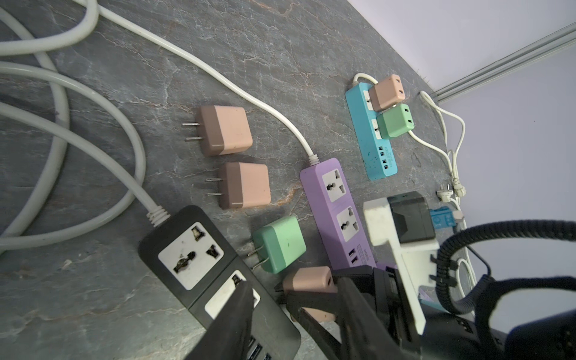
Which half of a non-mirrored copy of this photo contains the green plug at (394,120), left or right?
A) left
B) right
B) right
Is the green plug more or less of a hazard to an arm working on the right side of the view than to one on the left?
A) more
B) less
A) more
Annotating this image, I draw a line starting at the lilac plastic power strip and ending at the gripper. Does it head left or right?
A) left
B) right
A) left
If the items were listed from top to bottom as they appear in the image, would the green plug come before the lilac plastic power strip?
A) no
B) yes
B) yes
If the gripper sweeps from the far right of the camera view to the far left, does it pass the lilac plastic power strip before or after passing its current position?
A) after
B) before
B) before
